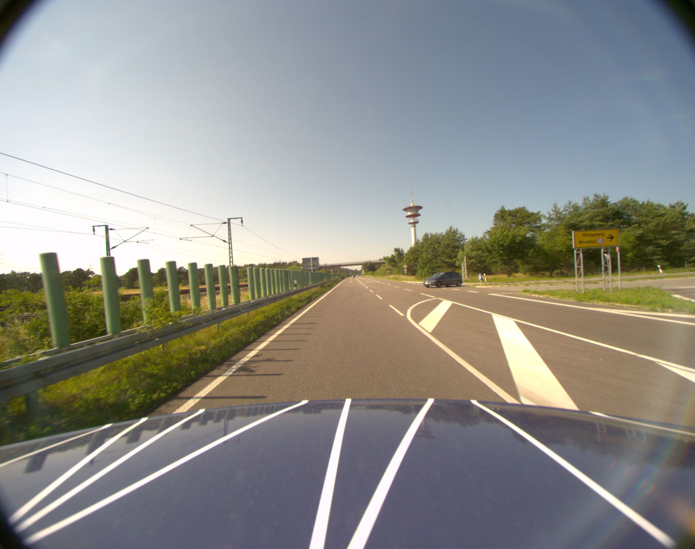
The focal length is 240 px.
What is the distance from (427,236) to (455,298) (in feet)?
192

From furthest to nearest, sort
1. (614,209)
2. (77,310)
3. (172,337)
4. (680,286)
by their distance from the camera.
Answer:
(614,209)
(680,286)
(77,310)
(172,337)

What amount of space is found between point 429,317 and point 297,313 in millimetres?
5588

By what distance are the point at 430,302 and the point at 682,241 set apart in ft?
167

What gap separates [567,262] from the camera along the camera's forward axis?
35.5 meters

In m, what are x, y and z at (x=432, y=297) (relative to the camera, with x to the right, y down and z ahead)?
(5.36, 1.29, 15.64)

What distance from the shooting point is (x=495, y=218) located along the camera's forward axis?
2630 inches

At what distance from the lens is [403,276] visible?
184 feet

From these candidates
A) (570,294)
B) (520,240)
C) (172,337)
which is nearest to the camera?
(172,337)

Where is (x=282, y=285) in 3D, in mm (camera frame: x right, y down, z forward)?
(-3548, 437, 12973)

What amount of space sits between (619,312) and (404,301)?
27.1 ft

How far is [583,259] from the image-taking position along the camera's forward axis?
32.5 metres

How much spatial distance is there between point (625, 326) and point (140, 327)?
1158 cm

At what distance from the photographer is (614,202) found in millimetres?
37389

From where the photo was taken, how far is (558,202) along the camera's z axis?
117 ft

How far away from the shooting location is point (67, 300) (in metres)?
5.97

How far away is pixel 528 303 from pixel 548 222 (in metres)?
34.3

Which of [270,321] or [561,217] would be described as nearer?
[270,321]

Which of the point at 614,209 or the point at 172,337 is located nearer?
the point at 172,337

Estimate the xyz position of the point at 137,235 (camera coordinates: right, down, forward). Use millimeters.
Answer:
(-23019, -4564, 26607)

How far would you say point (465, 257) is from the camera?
123 ft

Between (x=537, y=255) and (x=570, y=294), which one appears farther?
(x=537, y=255)

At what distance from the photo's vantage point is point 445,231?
57264 mm
